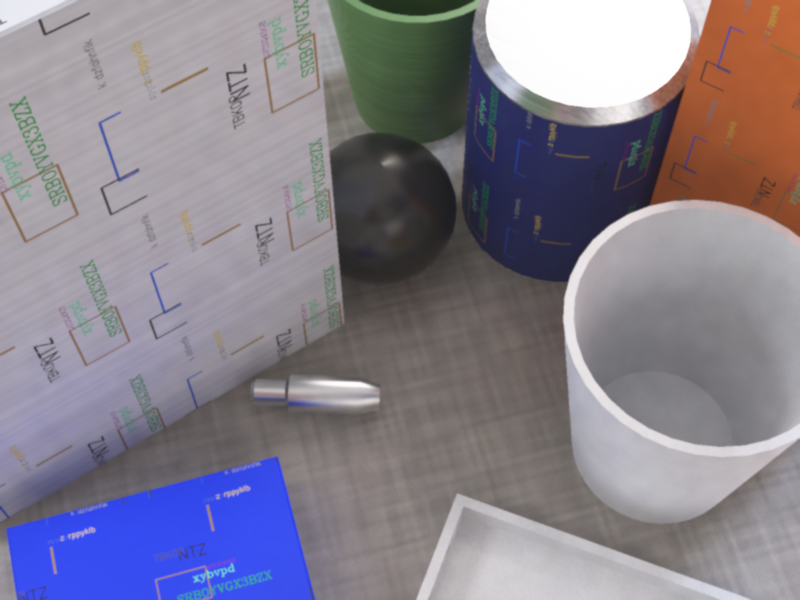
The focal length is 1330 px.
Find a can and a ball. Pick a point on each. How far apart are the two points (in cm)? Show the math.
Can: pixel (568, 122), depth ≈ 41.8 cm
Ball: pixel (389, 208), depth ≈ 46.7 cm
Offset in the image plane ≈ 6.1 cm
Depth offset = 46.7 − 41.8 = 4.9 cm
Total distance = √(offset in the image plane² + depth offset²) = √(6.1² + 4.9²) = 7.8 cm
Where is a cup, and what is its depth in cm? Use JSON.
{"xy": [682, 356], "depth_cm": 47.9}
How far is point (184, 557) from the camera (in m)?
0.433
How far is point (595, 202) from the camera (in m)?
0.458
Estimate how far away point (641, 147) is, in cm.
43.7
